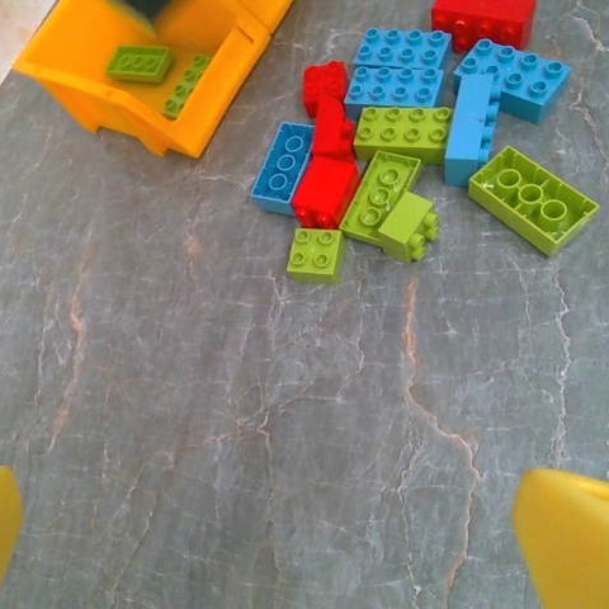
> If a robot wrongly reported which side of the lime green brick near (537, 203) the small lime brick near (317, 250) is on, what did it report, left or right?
Right
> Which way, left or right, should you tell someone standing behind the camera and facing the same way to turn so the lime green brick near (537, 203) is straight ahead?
Right
